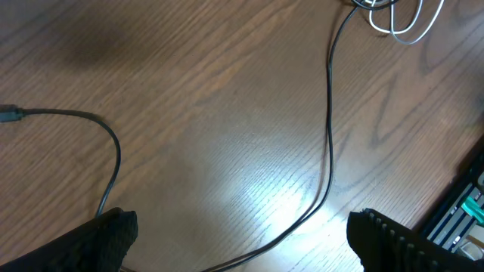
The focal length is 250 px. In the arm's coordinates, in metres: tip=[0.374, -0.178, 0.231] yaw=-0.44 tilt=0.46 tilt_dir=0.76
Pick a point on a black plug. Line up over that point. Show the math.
Black plug: pixel (12, 114)
Going straight down, the gripper lands at: (211, 155)
Offset right in the picture: about -0.230 m
Offset up in the picture: about 0.051 m
Picture right, in the arm's axes = (cos(yaw), sin(yaw)) = (cos(-0.44), sin(-0.44)) = (0.905, -0.426)
Picture up, in the arm's axes = (-sin(yaw), cos(yaw)) = (0.426, 0.905)
Move = offset right * picture right + offset up * picture up = -0.230 * (0.905, -0.426) + 0.051 * (0.426, 0.905) = (-0.186, 0.144) m
New position = tip + move = (0.374, -0.178) + (-0.186, 0.144) = (0.188, -0.034) m
Length of the move = sqrt((-0.186)^2 + 0.144^2) = 0.235 m
Lined up to begin with (within 0.02 m)? 0.235 >= 0.02, so no
